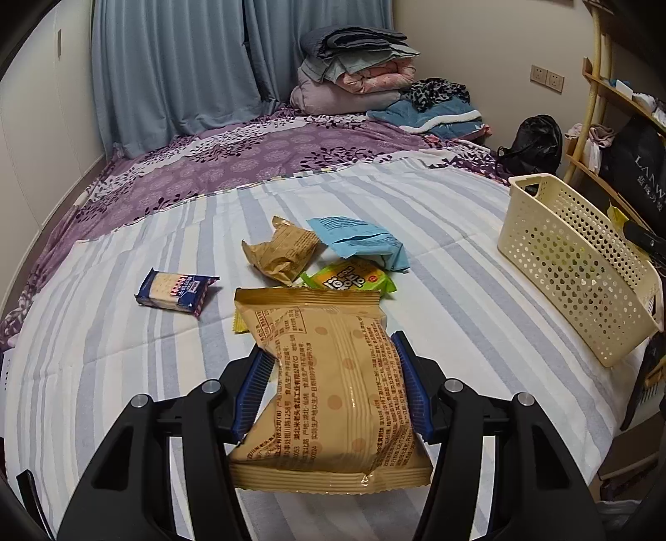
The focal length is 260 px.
<question>How far back from the lens is the point at (213,161) (centimeters)?</question>
<answer>The camera is separated from the point at (213,161) by 80 cm.</answer>
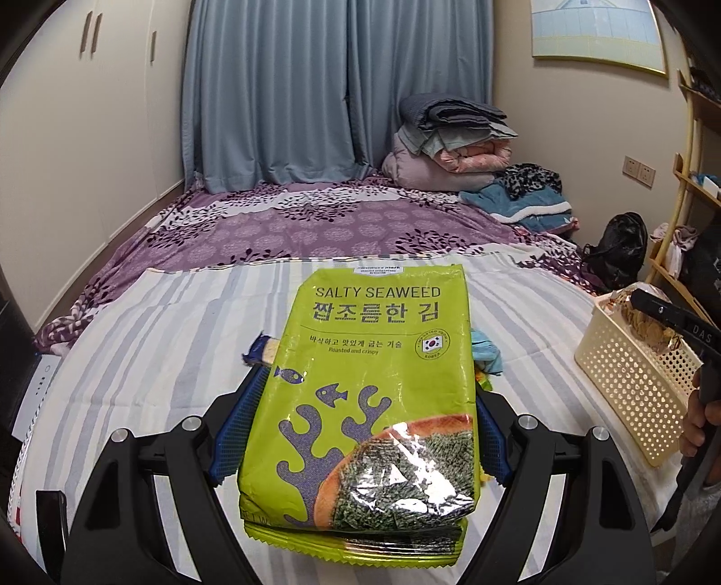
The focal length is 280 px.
<question>How far back from the lens is the point at (304,141) (centimeters)?</question>
<answer>The camera is separated from the point at (304,141) by 131 cm.</answer>
